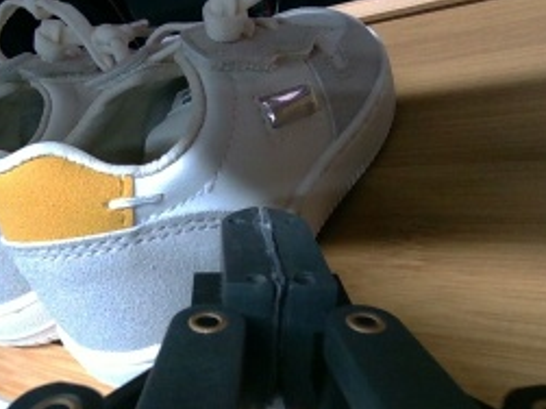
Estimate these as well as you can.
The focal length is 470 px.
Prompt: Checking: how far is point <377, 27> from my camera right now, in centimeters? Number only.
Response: 23.0

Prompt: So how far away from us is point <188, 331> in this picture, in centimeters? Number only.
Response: 6.5

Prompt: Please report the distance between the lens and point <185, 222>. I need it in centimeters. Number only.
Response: 9.4

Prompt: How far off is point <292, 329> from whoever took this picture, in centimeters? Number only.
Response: 7.4

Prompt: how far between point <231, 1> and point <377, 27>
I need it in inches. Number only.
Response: 5.0

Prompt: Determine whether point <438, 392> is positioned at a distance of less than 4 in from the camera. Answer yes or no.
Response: Yes

